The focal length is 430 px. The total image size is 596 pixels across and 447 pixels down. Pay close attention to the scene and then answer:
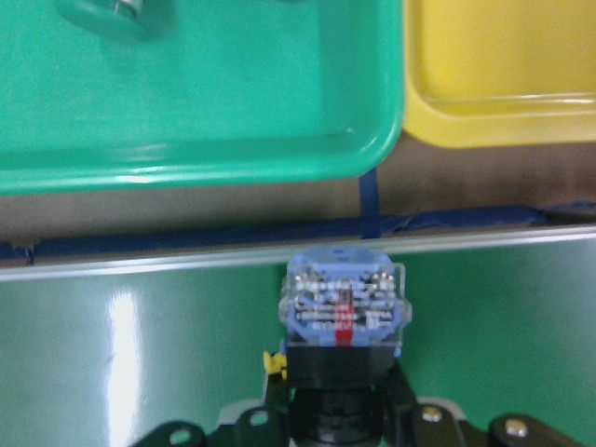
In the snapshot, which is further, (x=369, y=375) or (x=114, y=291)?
(x=114, y=291)

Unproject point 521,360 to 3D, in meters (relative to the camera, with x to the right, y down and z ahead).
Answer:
(0.087, 0.054, 0.169)

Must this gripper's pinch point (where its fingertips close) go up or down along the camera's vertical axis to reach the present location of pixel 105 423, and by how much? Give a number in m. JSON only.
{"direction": "down", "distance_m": 0.021}

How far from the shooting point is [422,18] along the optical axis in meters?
0.21

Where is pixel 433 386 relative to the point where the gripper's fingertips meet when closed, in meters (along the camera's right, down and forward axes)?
(0.041, 0.007, 0.010)

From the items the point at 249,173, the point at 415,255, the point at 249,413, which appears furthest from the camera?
the point at 249,173

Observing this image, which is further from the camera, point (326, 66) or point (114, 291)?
point (326, 66)

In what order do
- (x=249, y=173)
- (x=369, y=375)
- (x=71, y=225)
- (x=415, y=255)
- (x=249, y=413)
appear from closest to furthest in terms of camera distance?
(x=249, y=413) < (x=369, y=375) < (x=415, y=255) < (x=249, y=173) < (x=71, y=225)

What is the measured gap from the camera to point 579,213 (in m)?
0.20

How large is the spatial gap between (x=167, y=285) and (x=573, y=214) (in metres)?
0.19

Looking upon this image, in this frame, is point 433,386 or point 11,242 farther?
point 11,242

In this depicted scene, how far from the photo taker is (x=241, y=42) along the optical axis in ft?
0.69

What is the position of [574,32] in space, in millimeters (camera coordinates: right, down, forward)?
(138, -97, 216)

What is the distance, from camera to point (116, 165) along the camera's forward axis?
7.93 inches

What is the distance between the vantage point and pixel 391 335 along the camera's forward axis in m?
0.14

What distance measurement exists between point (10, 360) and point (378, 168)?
0.601 feet

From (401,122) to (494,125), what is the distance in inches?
1.66

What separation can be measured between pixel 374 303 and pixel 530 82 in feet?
0.52

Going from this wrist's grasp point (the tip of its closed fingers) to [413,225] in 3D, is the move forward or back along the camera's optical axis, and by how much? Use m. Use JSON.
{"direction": "forward", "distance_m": 0.068}

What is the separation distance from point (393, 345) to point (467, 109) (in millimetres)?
129

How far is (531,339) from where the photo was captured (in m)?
0.17

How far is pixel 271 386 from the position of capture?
13.3 centimetres

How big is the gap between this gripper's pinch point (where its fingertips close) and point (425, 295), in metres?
0.05

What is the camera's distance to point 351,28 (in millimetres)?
204

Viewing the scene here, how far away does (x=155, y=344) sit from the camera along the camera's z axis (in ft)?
0.55

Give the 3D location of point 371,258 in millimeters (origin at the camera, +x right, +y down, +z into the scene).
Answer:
(24, 12, 145)

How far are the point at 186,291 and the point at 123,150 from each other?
0.09 metres
